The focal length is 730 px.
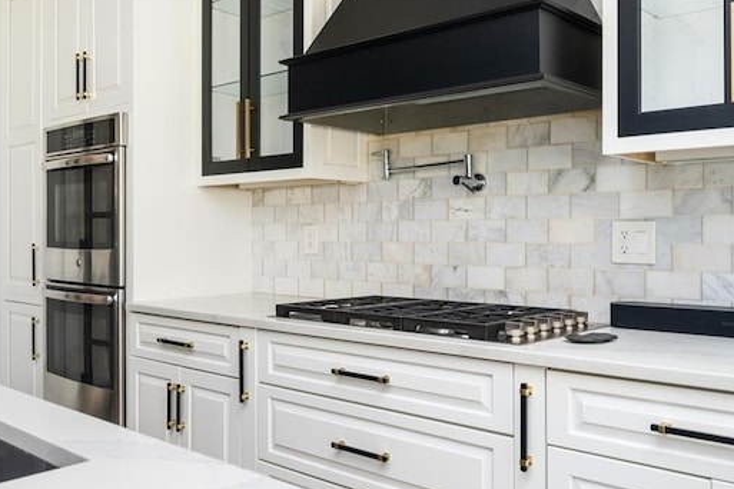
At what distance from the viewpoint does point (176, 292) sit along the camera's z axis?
3152 mm

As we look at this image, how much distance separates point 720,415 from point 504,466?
533 millimetres

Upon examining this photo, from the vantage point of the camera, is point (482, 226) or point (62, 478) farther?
point (482, 226)

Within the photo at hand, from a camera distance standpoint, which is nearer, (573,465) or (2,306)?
(573,465)

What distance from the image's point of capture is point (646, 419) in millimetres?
1591

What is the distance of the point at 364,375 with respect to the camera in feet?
6.85

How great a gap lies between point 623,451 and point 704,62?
968mm

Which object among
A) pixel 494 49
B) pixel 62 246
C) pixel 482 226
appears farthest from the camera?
pixel 62 246

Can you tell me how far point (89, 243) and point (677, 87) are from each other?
7.99ft

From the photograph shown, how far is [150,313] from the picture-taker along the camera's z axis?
2899mm

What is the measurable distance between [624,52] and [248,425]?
5.42ft

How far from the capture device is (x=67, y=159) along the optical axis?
3292mm

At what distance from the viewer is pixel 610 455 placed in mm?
1646

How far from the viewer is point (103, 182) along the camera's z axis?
10.2 feet

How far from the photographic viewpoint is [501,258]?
8.44 ft

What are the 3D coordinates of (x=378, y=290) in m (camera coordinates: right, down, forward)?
(0.05, 0.19, 2.95)

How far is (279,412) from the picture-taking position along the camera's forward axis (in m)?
2.37

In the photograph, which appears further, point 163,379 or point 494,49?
point 163,379

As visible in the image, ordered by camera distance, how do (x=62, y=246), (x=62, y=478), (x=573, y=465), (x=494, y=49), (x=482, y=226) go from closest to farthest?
(x=62, y=478) < (x=573, y=465) < (x=494, y=49) < (x=482, y=226) < (x=62, y=246)

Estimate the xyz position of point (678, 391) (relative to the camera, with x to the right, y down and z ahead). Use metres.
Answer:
(0.65, 0.30, 1.55)

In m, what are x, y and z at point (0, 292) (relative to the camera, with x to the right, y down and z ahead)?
(-1.93, 0.25, 3.81)

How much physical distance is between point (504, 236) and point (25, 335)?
8.14 feet

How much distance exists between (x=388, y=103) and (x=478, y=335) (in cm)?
78
